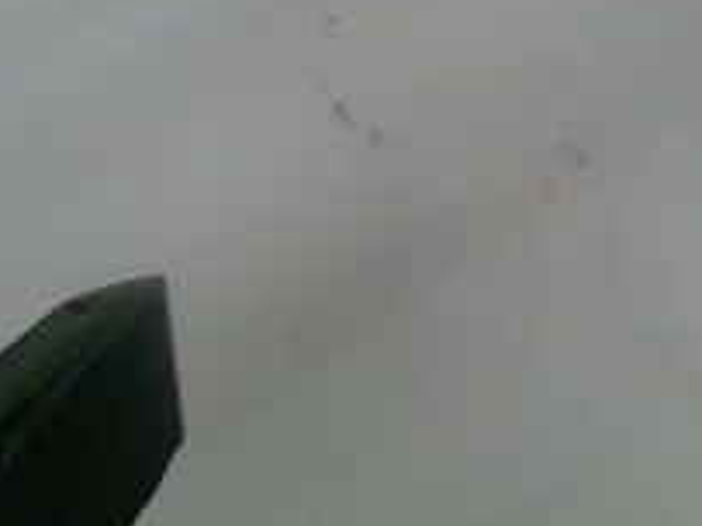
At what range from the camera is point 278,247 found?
190 millimetres

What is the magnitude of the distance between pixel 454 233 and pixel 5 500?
13.9 cm

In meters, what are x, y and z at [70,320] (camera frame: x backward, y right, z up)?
(-0.090, -0.032, -0.007)

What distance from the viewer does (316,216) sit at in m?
0.19

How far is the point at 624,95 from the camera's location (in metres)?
0.19

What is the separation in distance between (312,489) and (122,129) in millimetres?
101

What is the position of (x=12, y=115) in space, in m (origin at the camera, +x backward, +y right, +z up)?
(-0.184, -0.079, 0.035)

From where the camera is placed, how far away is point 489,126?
188 mm

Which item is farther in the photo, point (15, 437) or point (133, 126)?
point (133, 126)

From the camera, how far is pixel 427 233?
19.0 centimetres

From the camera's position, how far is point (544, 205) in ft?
0.63

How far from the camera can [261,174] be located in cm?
18.8

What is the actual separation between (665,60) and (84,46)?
144mm

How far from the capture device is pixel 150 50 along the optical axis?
184mm

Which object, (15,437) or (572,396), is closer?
(15,437)

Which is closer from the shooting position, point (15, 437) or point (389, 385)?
point (15, 437)

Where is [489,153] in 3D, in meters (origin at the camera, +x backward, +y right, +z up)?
(-0.189, 0.036, 0.028)

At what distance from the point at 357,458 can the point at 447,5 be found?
117 millimetres

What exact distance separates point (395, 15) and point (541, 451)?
4.68 inches

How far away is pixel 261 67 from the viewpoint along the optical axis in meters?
0.18

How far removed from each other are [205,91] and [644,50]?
0.11 m
